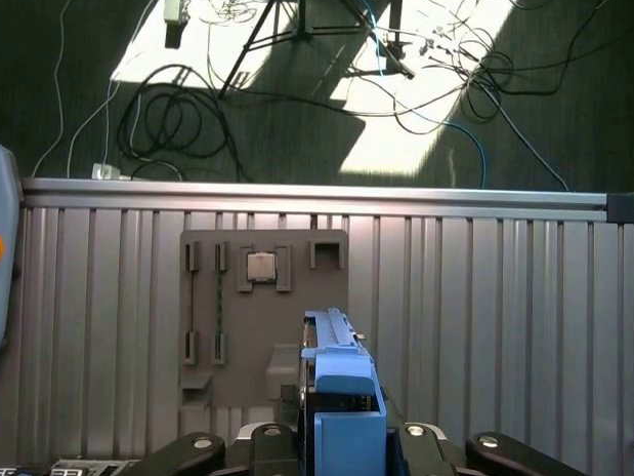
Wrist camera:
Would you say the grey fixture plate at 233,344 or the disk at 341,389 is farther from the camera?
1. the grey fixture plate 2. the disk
1.
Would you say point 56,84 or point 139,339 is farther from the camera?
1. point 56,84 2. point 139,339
1.
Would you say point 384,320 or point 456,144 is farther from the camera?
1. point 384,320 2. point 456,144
2.
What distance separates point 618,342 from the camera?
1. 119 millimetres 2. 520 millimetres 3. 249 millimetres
2.
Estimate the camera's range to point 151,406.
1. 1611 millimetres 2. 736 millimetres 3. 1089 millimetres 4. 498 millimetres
4.
